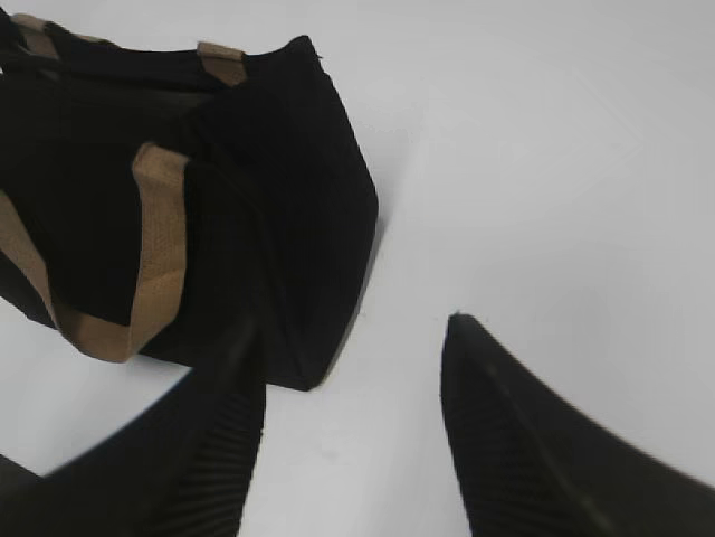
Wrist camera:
1. Does the point at column 664, row 165 appear closer to the camera than the point at column 677, row 313 in this picture? Return JSON.
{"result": false}
2. I want to know how far the point at column 446, row 165 is from the camera. Give it in m. Return JSON.
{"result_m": 0.46}
3. Which object, the point at column 685, row 313 or the point at column 127, row 229, has more distance to the camera? Return JSON.
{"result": "point at column 685, row 313"}
4. Distance between the point at column 677, row 313 and the point at column 306, row 121 please
Give it in m. Return JSON.
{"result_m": 0.29}
5. closer to camera: the point at column 306, row 121 or the point at column 388, row 345? Return JSON.
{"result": "point at column 306, row 121"}
6. From the point at column 664, row 165, how far is the point at column 446, row 165, in m? Return JSON.
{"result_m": 0.17}
